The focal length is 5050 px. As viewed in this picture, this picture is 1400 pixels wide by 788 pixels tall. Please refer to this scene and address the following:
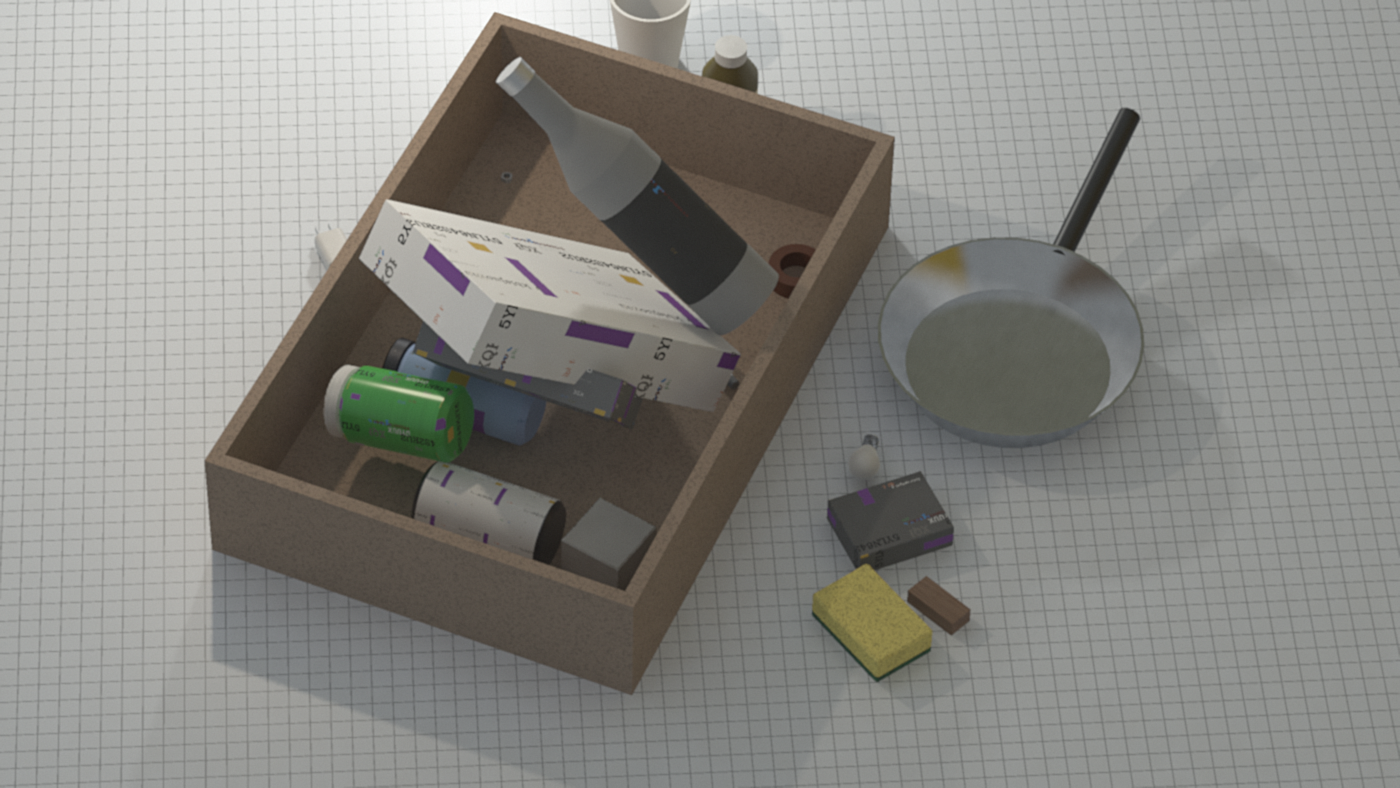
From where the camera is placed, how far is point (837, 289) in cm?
456.6

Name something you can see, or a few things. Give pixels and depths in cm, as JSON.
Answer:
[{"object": "box", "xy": [890, 522], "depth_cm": 441.3}, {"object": "block", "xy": [938, 605], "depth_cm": 436.6}]

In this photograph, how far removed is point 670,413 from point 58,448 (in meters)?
0.545

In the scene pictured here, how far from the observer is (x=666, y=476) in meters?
4.474

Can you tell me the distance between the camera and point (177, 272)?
15.185 ft

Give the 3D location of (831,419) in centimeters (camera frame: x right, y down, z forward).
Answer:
(11.8, 2.3, 452.6)

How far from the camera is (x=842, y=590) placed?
4.359 meters

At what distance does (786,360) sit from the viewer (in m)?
4.466

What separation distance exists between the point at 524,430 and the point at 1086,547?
50.5 centimetres

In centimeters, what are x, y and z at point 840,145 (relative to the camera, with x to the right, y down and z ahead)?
(12.8, -22.7, 461.1)

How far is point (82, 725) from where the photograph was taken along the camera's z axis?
4.283m

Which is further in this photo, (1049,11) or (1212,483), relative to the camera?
(1049,11)

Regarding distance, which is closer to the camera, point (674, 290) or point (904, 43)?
point (674, 290)

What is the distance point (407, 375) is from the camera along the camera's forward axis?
4406 mm

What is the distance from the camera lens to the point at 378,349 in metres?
4.567

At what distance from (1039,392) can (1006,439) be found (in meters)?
0.090

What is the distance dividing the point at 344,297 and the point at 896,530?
53.7 cm

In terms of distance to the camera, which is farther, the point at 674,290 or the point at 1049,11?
the point at 1049,11
